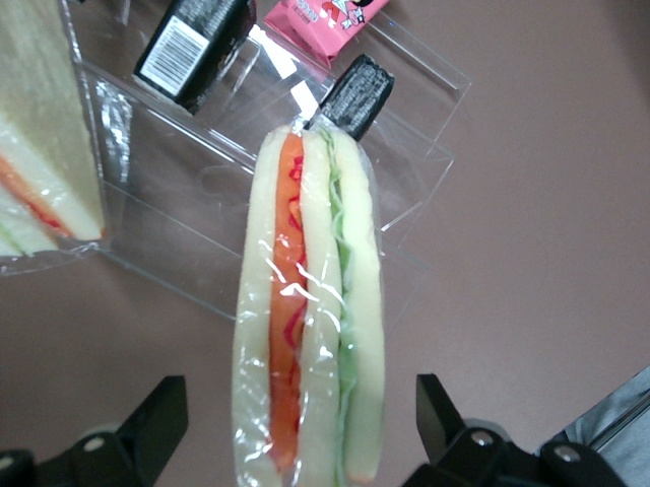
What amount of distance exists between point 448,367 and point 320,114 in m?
0.304

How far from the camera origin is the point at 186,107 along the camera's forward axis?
206 mm

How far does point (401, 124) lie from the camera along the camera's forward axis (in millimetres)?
357

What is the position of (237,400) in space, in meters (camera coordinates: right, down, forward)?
(-0.028, 0.048, 0.120)

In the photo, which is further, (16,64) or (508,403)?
(508,403)

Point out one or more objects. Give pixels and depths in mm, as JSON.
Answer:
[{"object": "sandwich", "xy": [310, 336], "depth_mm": 127}]

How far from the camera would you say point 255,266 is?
14.1 centimetres

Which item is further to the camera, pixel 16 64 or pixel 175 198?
pixel 175 198

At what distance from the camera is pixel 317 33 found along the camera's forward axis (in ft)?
0.888

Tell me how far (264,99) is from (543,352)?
0.383 m

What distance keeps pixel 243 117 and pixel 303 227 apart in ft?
0.721

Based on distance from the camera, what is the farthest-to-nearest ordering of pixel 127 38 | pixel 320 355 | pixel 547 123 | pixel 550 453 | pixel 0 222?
pixel 547 123
pixel 127 38
pixel 0 222
pixel 320 355
pixel 550 453

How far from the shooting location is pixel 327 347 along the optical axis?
0.410 ft

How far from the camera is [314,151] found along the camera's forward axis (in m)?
0.171

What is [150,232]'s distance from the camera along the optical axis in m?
0.334

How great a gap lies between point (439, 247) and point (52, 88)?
0.320 metres

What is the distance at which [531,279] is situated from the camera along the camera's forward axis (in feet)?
1.321

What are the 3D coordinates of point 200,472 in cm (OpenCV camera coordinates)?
(-12.4, 22.0, 37.3)
